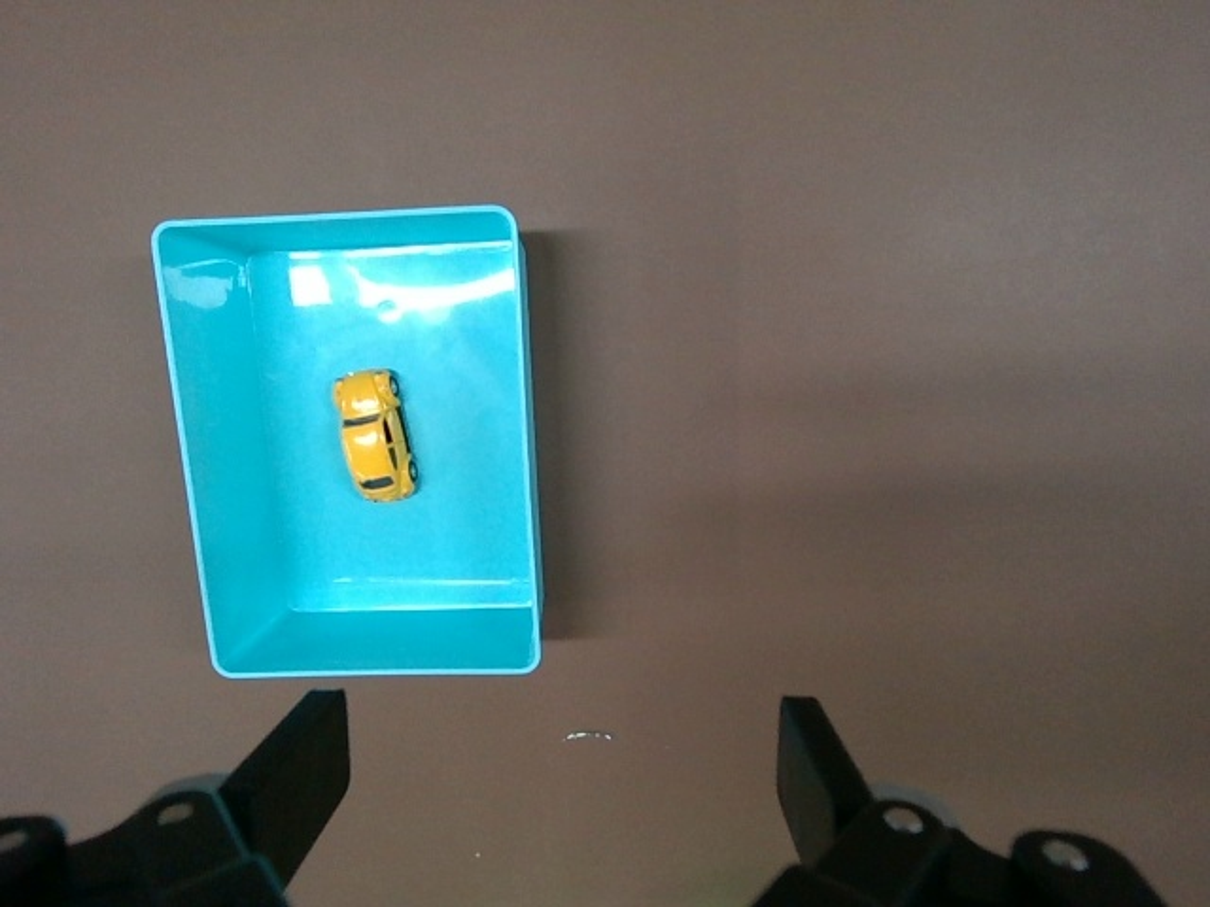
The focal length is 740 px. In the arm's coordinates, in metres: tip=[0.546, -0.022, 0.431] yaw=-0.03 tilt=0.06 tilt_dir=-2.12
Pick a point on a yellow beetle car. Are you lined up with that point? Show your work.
Yellow beetle car: pixel (375, 435)
Going straight down, the gripper lands at: (615, 462)
Offset right in the image ≈ -0.184 m
Offset up in the image ≈ 0.028 m
Image right, in the arm's axes = (cos(yaw), sin(yaw)) = (cos(-0.03), sin(-0.03)) = (1.000, -0.030)
Image up, in the arm's axes = (-sin(yaw), cos(yaw)) = (0.030, 1.000)
Move = offset right × image right + offset up × image up = -0.184 × (1.000, -0.030) + 0.028 × (0.030, 1.000) = (-0.183, 0.034) m
Goal = tip + move = (0.546, -0.022) + (-0.183, 0.034) = (0.363, 0.012) m
Length of the move = √((-0.183)² + 0.034²) = 0.186 m
Lined up (within 0.02 m)? 0.186 ≥ 0.02, so no
